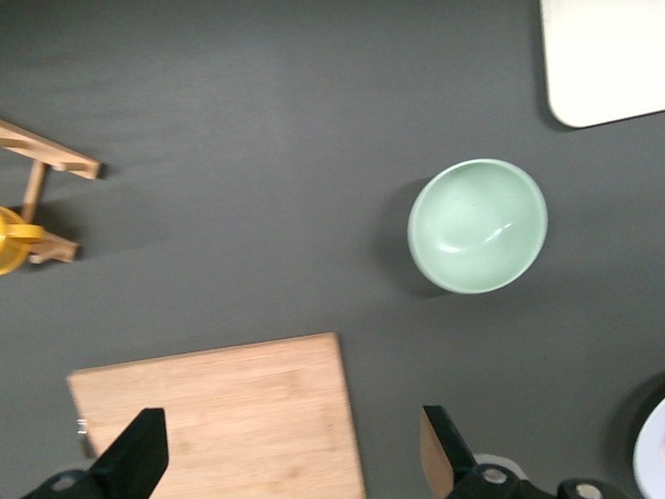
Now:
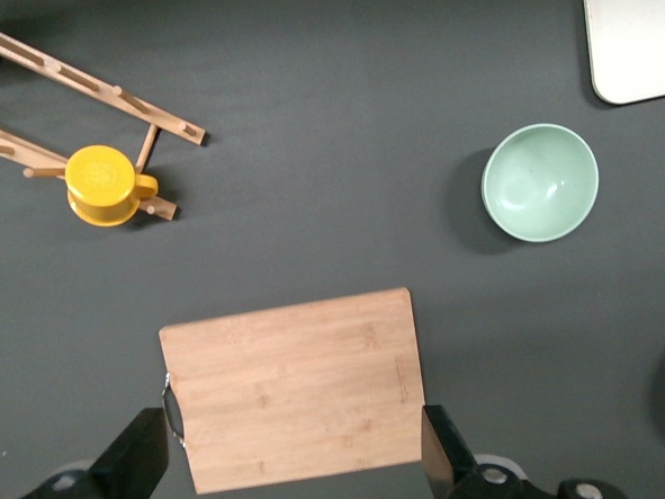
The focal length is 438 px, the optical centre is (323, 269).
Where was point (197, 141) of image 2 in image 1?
[90, 176]
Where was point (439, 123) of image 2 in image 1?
[367, 150]
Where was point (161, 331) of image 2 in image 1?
[70, 377]
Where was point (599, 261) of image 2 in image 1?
[551, 304]
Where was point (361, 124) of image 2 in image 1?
[277, 152]
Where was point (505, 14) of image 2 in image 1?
[446, 18]
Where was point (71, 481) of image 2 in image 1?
on the gripper
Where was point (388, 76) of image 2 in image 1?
[307, 95]
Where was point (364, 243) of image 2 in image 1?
[285, 285]
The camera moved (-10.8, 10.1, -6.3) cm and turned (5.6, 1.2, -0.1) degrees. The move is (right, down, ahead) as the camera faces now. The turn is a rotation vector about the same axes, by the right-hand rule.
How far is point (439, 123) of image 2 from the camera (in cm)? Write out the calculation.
In image 1: (367, 150)
Lens distortion: small
Without the rotation = (367, 150) rotated by (-5.6, -1.2, 0.1) degrees = (357, 195)
Parallax in x = 357 - 439 = -82 px
Pixels from centre = 357 - 323 = 34 px
Depth = (focal length * move right - pixels from centre * move ahead) / parallax = (438 * (-10.8) - 34 * (-6.3)) / (-82) = (-4730.4 - (-214.2)) / (-82) = -4516.2 / (-82) = 55.1 cm
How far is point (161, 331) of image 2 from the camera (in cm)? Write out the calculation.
In image 1: (70, 377)
Lens distortion: small
Without the rotation = (70, 377) rotated by (-5.6, -1.2, 0.1) degrees = (50, 425)
Parallax in x = 50 - 161 = -111 px
Pixels from centre = 50 - 323 = -273 px
Depth = (focal length * move right - pixels from centre * move ahead) / parallax = (438 * (-10.8) - (-273) * (-6.3)) / (-111) = (-4730.4 - 1719.9) / (-111) = -6450.3 / (-111) = 58.1 cm
